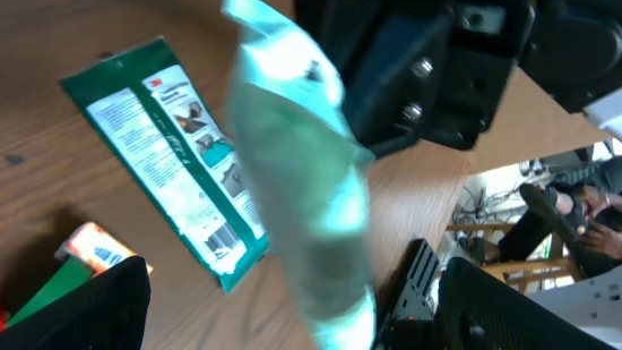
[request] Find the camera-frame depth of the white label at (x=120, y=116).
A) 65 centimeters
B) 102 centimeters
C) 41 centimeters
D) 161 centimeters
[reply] C) 41 centimeters
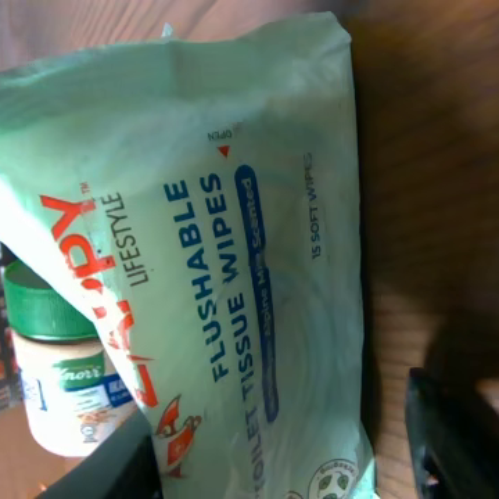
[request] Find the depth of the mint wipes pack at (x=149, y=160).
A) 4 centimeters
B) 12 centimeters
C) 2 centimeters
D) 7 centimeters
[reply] D) 7 centimeters
